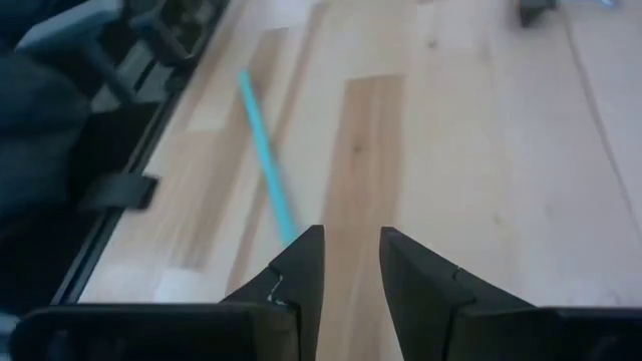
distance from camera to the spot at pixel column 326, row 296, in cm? The spot at pixel column 326, row 296 sits about 15.0 cm away.
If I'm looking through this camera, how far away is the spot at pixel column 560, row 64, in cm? I'd estimate 18.0 cm.
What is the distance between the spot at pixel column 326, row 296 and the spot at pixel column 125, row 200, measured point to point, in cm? Roughly 15.1 cm.
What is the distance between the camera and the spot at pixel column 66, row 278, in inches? It's about 7.9 in away.
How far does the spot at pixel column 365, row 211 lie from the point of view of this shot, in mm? It's 167 mm away.
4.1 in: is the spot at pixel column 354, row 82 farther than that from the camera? Yes.
